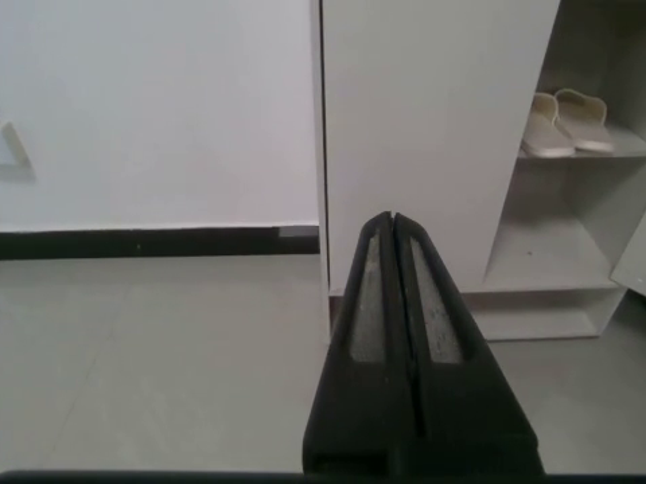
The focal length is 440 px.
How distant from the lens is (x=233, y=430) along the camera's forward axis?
75.3cm

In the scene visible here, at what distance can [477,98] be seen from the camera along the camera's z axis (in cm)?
53.3

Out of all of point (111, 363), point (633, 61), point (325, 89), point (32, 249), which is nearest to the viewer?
point (325, 89)

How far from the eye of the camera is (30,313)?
95.7 cm

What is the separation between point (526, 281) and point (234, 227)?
2.037 ft

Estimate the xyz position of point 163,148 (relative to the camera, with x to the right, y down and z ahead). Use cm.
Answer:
(-31.4, -18.5, 90.3)

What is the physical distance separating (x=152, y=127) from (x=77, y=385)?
1.629 feet

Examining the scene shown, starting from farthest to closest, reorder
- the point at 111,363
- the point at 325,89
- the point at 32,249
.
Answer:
the point at 32,249 → the point at 111,363 → the point at 325,89

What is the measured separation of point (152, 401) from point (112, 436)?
0.078m

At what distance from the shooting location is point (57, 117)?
86.7 cm

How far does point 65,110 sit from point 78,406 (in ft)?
1.761

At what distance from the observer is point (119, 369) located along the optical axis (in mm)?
847

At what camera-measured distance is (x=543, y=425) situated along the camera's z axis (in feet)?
2.395

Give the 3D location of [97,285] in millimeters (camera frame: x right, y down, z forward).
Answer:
(-490, 96, 1002)

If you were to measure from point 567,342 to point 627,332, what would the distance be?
14.1cm

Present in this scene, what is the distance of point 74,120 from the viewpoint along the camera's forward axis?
0.868 m

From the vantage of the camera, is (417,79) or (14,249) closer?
(417,79)

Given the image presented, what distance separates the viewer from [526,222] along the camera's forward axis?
2.919 ft

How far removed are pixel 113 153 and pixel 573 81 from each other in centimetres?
91.1

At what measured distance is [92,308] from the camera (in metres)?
0.957

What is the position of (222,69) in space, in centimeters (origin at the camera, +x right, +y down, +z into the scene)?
(-17.7, -30.9, 80.8)

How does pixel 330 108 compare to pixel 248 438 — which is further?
pixel 248 438

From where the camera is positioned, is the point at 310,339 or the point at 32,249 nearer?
the point at 310,339
